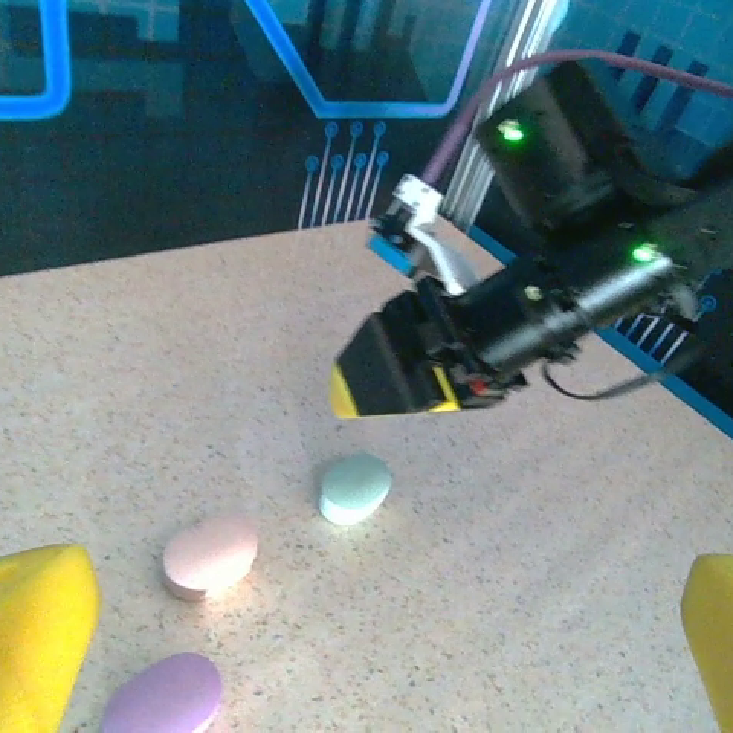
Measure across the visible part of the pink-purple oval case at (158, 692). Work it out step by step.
Real size ≈ 5.1 cm
Endpoints: (116, 692), (222, 692)
Apparent size = 222 - 116 = 106 px
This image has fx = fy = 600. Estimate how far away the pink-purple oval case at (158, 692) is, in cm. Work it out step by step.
Distance = focal length * real size / apparent size = 600 * 5.1 / 106 = 28.9 cm
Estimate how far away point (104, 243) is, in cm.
57.4
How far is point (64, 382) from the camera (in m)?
0.460
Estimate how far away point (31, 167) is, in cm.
48.9
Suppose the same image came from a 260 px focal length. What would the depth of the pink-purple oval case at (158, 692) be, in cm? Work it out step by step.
Distance = focal length * real size / apparent size = 260 * 5.1 / 106 = 12.5 cm
